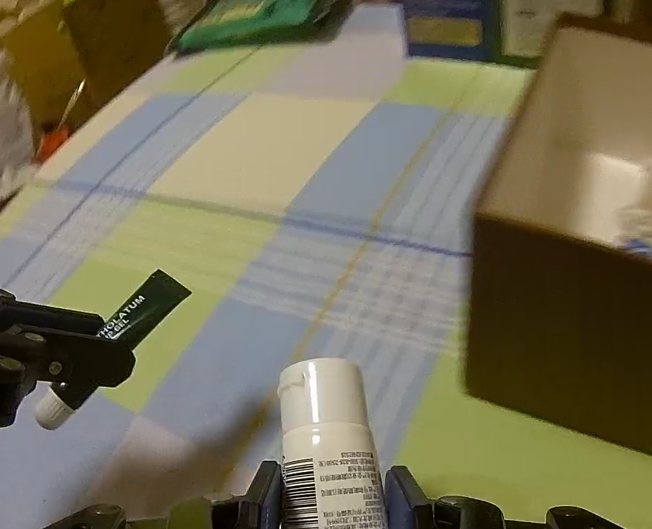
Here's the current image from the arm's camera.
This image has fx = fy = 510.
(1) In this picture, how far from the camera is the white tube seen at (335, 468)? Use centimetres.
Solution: Approximately 11.7 centimetres.
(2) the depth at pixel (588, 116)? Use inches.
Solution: I'd say 13.8 inches.
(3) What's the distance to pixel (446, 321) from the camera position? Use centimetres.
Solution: 29.3 centimetres, roughly.
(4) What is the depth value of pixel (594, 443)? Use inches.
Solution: Roughly 8.8 inches.
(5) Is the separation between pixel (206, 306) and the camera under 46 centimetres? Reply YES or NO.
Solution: YES
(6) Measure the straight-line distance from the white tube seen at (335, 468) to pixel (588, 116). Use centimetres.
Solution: Straight line: 34.9 centimetres.
